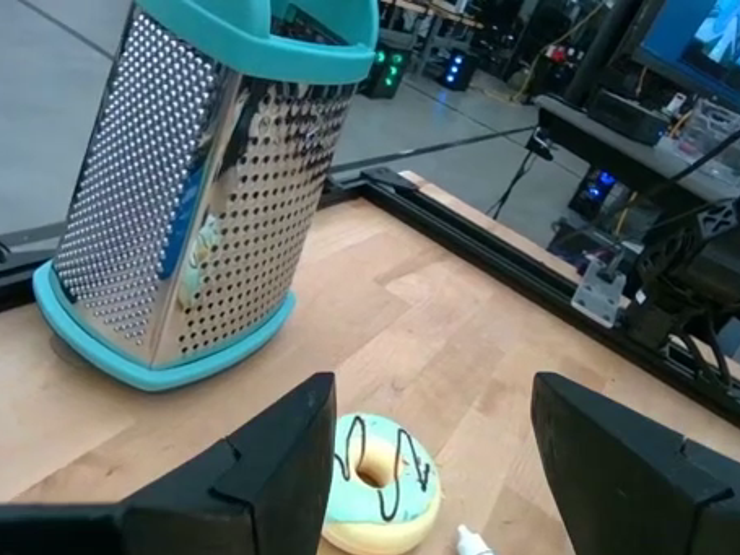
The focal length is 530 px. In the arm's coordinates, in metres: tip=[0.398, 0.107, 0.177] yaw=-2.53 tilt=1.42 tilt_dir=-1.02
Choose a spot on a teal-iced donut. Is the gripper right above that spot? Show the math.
Teal-iced donut: pixel (378, 479)
Where the gripper would land: below the picture
Offset right in the picture ≈ 0.046 m
Offset up in the picture ≈ 0.118 m
Picture right, in the arm's axes = (cos(yaw), sin(yaw)) = (cos(-2.53), sin(-2.53)) = (-0.819, -0.574)
Picture up, in the arm's axes = (-sin(yaw), cos(yaw)) = (0.574, -0.819)
Move = offset right × picture right + offset up × picture up = 0.046 × (-0.819, -0.574) + 0.118 × (0.574, -0.819) = (0.030, -0.123) m
New position = tip + move = (0.398, 0.107) + (0.030, -0.123) = (0.428, -0.016) m
Distance to move = √(0.030² + (-0.123)²) = 0.127 m
Lined up (within 0.02 m)? 0.127 ≥ 0.02, so no
